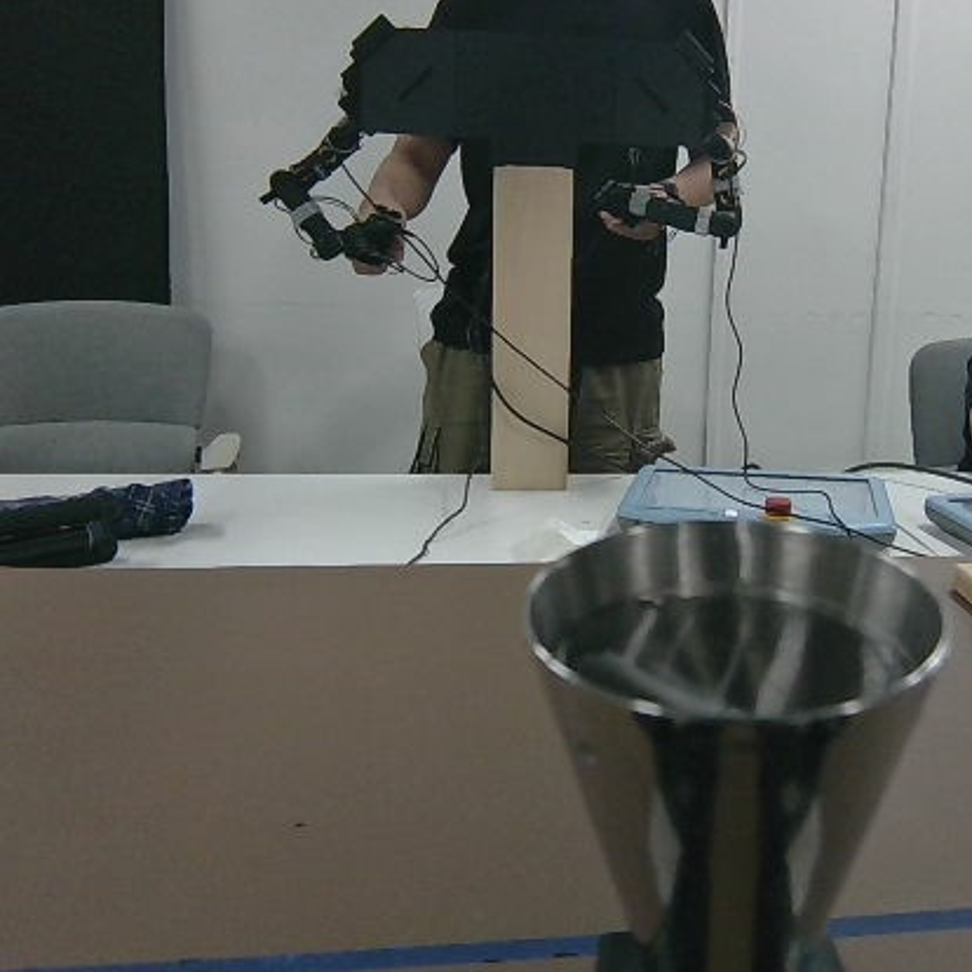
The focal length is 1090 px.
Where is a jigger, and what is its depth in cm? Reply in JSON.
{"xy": [740, 667], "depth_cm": 21.2}
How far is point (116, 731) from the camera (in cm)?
49.5
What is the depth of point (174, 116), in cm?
243.5
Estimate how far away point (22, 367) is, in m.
2.18
